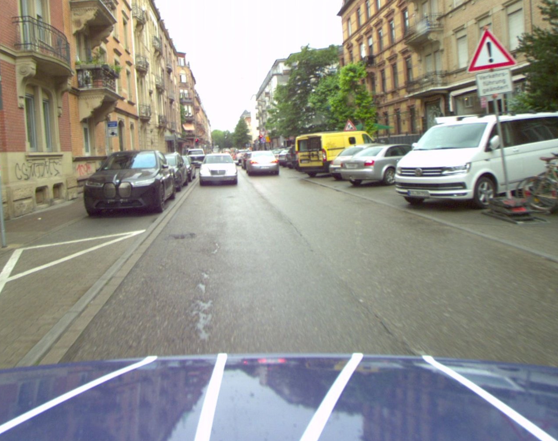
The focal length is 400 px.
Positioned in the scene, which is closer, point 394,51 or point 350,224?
point 350,224

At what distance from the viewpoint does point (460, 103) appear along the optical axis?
24.9 meters

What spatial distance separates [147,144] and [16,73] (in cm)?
1984

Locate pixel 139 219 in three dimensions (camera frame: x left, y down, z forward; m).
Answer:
(3.59, -0.02, 9.97)

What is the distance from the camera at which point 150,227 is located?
896 cm

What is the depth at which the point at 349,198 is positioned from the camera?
12.8m

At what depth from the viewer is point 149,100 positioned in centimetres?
2962

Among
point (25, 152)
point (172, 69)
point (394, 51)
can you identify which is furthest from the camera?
point (172, 69)

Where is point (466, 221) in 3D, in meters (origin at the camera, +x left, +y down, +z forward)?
(-3.53, -0.05, 8.40)

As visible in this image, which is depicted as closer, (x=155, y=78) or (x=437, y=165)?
(x=437, y=165)

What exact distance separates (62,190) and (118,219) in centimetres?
428

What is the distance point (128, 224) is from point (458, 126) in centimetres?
857

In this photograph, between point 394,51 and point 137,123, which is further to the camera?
point 394,51

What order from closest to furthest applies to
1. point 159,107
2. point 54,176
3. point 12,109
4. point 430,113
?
point 12,109
point 54,176
point 430,113
point 159,107

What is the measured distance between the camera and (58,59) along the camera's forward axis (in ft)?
35.4

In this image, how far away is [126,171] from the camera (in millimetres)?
11757

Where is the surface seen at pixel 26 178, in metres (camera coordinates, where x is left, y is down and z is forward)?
(7.16, -1.13, 10.40)

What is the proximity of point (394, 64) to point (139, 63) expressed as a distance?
20.4 meters

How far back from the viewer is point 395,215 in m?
9.73

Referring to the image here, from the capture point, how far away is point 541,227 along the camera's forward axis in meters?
7.66

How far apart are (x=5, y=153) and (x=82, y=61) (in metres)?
7.64

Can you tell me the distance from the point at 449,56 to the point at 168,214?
2187 cm

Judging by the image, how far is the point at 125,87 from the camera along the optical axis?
22.4 metres
